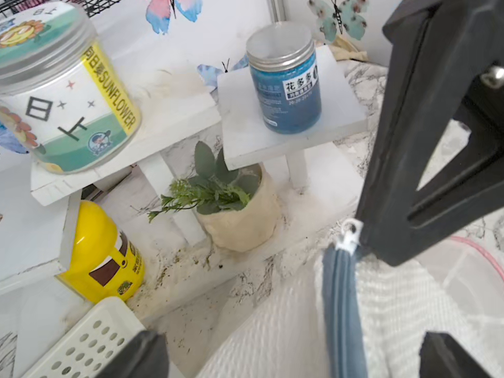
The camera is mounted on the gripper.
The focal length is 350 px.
To drag the white perforated basket at (70, 365) across to the jar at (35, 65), does it go up or down in the image?
up
Would getting the jar to the white perforated basket at (70, 365) involve moving it closer to the camera or farther from the camera?
farther
What direction should the gripper shift laterally to get farther from the jar?
right
